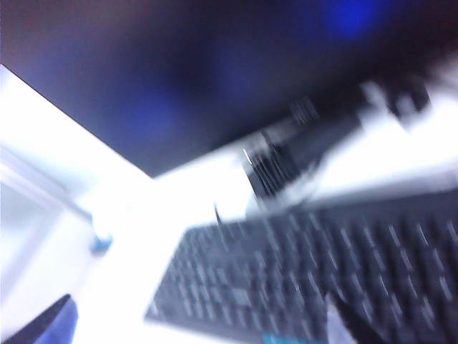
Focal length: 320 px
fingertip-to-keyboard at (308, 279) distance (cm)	20.1
